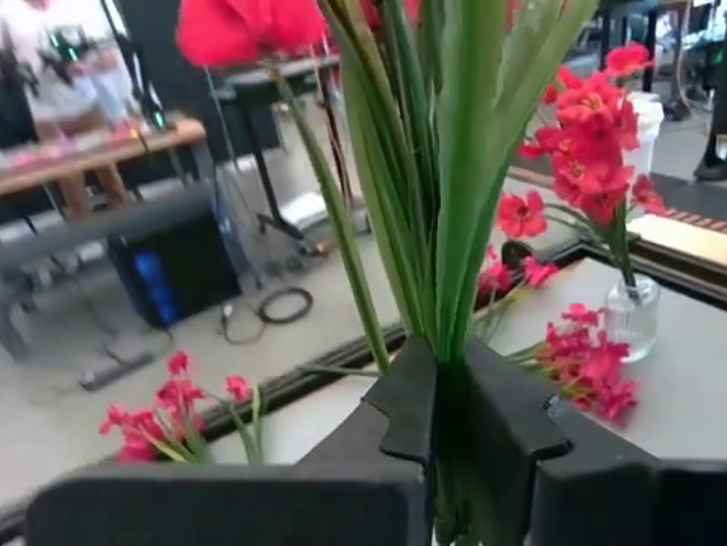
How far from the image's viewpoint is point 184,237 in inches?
96.68

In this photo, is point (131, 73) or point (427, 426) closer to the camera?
point (427, 426)

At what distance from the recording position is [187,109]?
2.930 meters

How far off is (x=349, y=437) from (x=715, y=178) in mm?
3381

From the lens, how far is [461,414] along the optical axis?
0.090 m

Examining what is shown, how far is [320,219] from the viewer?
120.31 inches

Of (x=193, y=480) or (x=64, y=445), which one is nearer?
(x=193, y=480)

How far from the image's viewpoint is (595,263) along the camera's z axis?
2.143 feet

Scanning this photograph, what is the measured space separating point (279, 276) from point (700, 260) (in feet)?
7.865

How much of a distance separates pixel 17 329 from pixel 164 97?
160.3 centimetres

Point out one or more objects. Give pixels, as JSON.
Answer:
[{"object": "clear vase", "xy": [632, 317]}]

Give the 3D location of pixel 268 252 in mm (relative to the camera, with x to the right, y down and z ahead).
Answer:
(-590, -128, 3130)

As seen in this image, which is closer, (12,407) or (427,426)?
(427,426)

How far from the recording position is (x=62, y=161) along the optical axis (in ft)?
8.028

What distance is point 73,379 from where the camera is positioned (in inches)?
91.04

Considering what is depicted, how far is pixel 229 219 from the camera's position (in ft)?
9.006

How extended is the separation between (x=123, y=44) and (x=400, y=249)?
3471 mm

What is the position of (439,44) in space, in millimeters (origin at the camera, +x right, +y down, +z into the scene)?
(14, -42, 90)
